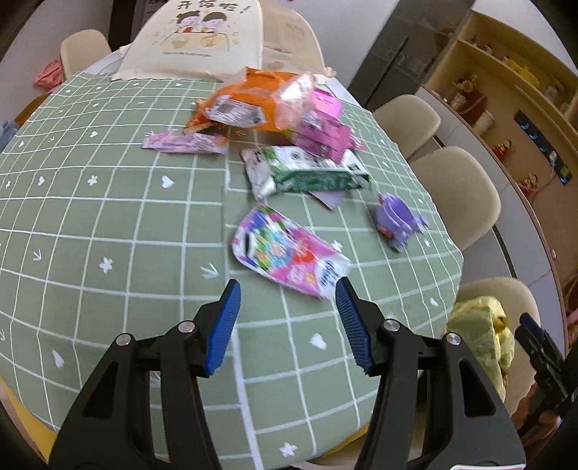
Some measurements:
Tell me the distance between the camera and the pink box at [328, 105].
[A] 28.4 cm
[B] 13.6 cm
[A]
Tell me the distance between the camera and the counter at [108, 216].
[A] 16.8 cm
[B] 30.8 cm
[A]
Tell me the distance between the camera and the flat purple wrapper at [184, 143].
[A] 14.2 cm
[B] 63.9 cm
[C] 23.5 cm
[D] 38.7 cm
[C]
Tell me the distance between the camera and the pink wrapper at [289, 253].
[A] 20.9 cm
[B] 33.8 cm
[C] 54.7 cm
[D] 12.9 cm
[A]
